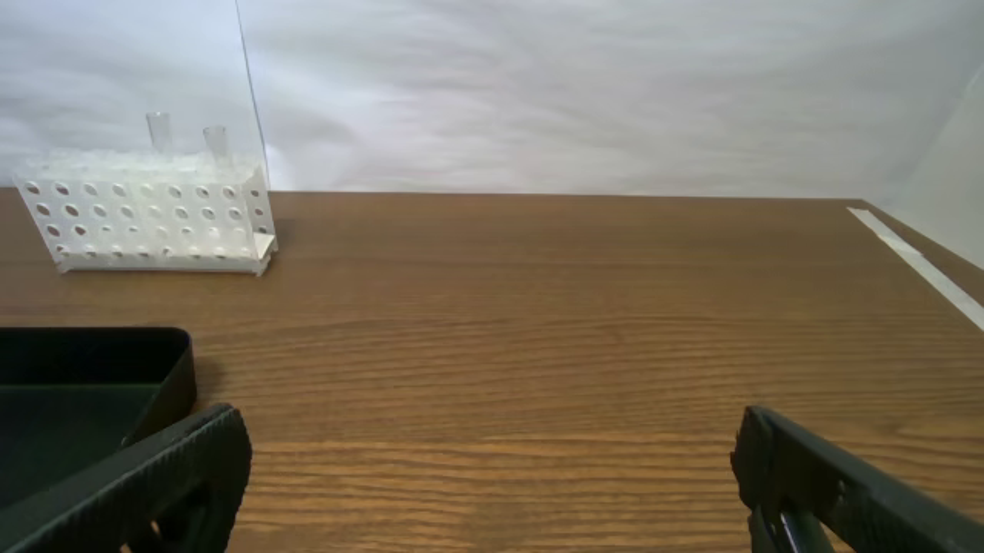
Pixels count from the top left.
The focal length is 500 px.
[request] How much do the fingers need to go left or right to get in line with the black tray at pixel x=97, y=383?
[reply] Left by 0.266 meters.
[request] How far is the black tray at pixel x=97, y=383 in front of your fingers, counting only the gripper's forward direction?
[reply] Approx. 0.147 meters.
